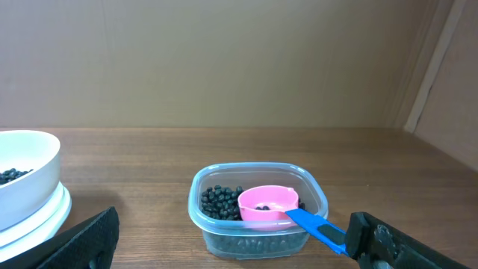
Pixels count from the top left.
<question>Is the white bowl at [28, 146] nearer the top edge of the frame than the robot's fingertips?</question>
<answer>yes</answer>
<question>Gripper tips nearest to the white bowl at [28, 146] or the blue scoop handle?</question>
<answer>the blue scoop handle</answer>
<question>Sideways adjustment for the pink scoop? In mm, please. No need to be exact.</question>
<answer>55 millimetres right</answer>
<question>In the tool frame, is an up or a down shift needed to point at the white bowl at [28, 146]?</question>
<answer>down</answer>
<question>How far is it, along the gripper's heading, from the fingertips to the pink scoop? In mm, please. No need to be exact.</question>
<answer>190 millimetres</answer>
